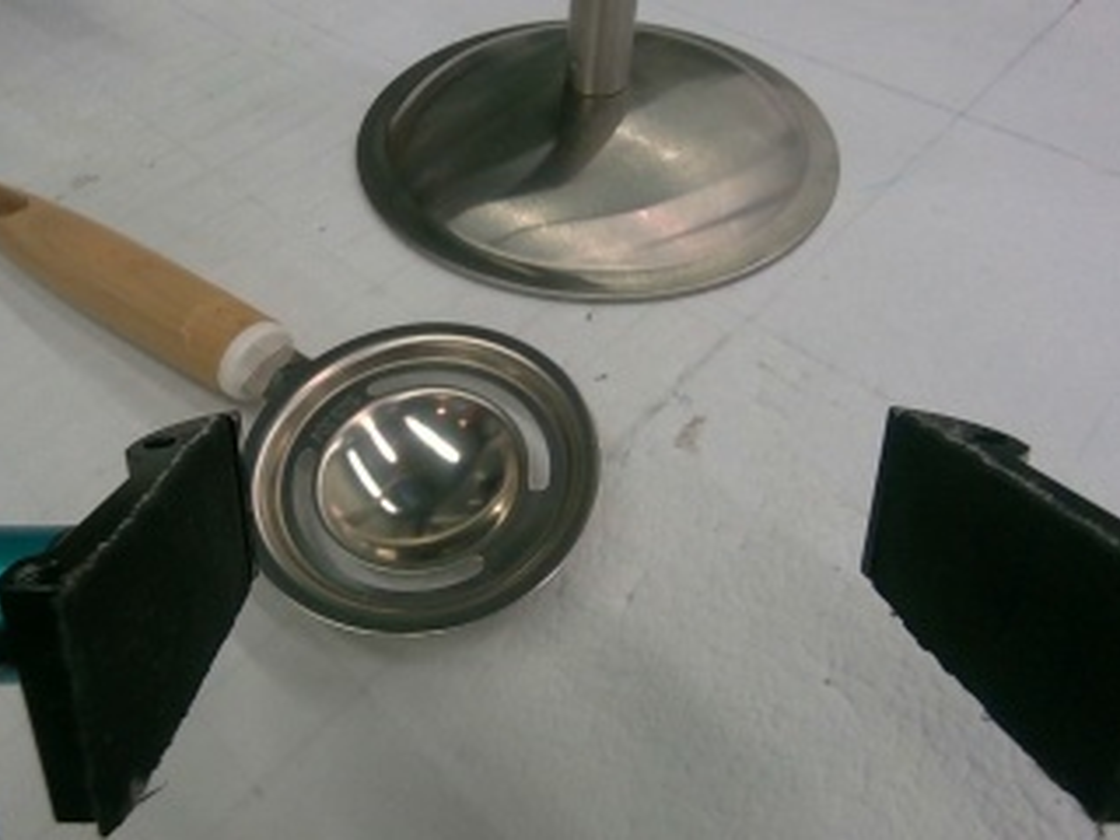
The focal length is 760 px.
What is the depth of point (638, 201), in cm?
20.9
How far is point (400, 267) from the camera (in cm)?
20.3
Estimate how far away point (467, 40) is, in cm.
27.1
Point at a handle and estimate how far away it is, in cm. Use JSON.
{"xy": [148, 299], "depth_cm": 17.5}
